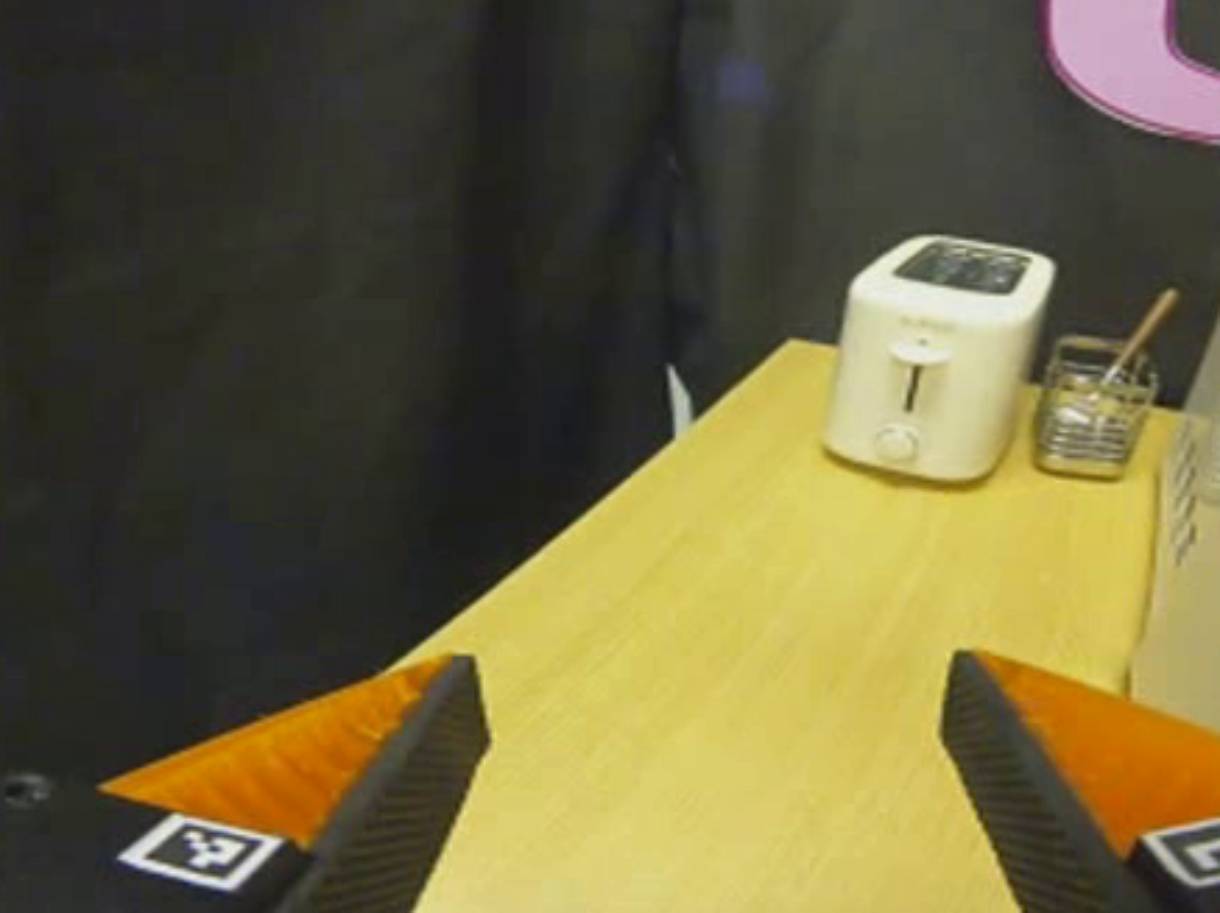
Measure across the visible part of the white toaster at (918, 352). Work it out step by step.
Real size ≈ 12.4 cm
Edges: (842, 335), (1030, 377)
Size in pixels = √((1030 - 842)² + (377 - 335)²) = 193 px
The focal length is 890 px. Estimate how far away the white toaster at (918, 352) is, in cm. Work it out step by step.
Depth = focal length · real size / size in pixels = 890 · 12.4 / 193 = 57.2 cm
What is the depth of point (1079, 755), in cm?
10.1
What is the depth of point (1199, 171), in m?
0.62
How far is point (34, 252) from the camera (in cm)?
35.5
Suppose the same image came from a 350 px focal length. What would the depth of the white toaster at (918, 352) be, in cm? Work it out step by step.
Depth = focal length · real size / size in pixels = 350 · 12.4 / 193 = 22.5 cm
